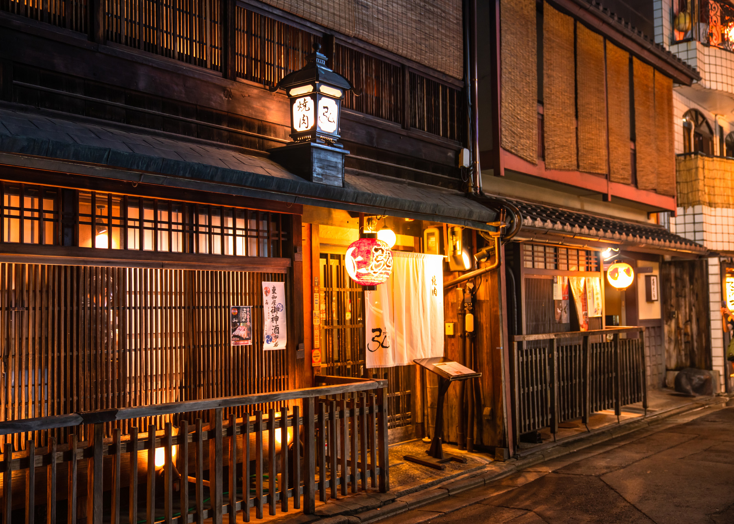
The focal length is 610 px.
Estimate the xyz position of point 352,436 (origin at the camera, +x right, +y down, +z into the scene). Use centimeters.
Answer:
(-21, 247, 865)

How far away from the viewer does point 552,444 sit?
12.7 m

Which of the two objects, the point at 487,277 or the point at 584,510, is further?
the point at 487,277

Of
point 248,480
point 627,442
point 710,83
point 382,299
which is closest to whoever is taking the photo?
point 248,480

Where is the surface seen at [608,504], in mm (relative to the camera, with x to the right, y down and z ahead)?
(3431, 3453, 8703)

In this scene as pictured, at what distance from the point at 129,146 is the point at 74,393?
2.81m

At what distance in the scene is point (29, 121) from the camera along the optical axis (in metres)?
6.11

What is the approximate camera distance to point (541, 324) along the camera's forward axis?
47.6 ft

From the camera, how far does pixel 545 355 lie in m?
13.0

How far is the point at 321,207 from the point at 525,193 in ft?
23.0

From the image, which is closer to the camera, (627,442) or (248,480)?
(248,480)

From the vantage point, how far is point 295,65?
31.9 feet

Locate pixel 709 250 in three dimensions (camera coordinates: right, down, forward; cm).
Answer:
(1194, -42, 2136)

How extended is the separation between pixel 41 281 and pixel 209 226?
7.50 ft

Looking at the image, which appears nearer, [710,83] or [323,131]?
[323,131]

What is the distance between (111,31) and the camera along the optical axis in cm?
751

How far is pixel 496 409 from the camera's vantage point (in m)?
11.8

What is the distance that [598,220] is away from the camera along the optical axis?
16.7 meters

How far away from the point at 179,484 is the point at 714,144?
24.3 metres

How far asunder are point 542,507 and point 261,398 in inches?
174

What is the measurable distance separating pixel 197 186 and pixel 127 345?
6.89 feet

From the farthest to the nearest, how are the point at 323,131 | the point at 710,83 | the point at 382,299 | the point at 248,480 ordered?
the point at 710,83 → the point at 382,299 → the point at 323,131 → the point at 248,480

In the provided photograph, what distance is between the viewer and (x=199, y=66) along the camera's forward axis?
8414 millimetres
